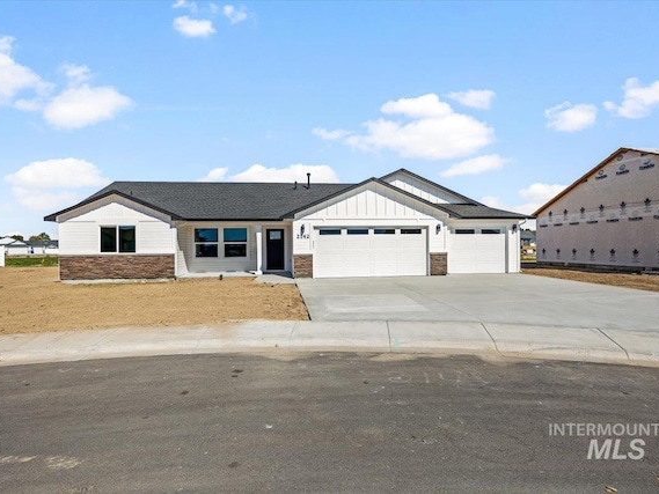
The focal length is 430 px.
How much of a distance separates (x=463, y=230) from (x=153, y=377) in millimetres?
19514

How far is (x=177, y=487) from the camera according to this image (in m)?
3.57

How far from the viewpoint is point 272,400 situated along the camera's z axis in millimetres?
5498

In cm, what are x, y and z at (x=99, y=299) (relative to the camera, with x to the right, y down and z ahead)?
(-799, 181, 1473)

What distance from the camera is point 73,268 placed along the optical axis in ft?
67.5

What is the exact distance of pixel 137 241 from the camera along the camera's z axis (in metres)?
21.0

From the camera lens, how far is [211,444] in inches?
170

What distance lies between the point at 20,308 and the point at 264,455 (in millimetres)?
12315

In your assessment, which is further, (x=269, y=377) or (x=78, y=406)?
(x=269, y=377)

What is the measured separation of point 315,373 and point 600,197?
31907 mm

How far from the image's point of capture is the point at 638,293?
15.4m

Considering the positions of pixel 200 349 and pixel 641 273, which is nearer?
pixel 200 349

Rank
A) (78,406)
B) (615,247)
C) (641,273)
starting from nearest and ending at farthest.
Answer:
(78,406) → (641,273) → (615,247)

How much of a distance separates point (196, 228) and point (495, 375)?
19477 mm

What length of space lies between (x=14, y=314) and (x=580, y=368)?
13.7 meters

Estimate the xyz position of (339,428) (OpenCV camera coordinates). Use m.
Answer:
(0.11, 1.98, 4.68)

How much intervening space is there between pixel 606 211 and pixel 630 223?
222 centimetres

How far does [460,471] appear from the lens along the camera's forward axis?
382 centimetres

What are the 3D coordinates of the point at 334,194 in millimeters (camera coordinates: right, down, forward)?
(213, -2525, 20837)

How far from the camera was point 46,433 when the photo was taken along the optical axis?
4620 mm

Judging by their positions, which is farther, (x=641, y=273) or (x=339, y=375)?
(x=641, y=273)

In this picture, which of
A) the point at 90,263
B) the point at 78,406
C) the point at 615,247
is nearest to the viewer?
the point at 78,406

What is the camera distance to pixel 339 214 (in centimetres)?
2111
